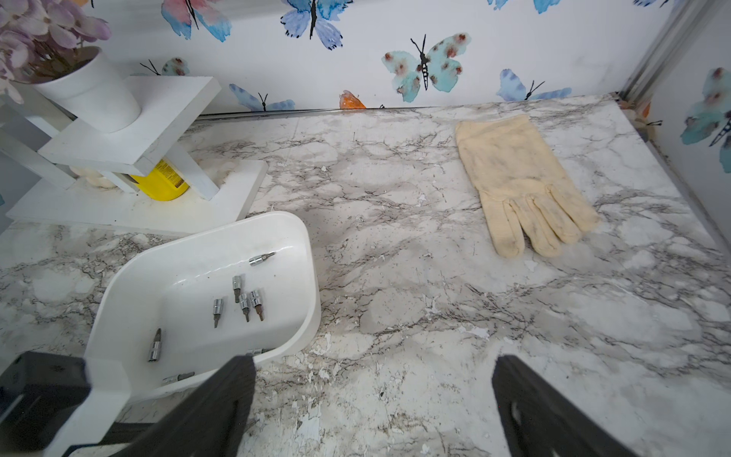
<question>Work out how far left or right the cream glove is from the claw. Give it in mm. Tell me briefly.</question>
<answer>I'd say 213 mm to the right.</answer>
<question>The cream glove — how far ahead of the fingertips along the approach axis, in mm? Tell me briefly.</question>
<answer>305 mm from the fingertips.</answer>
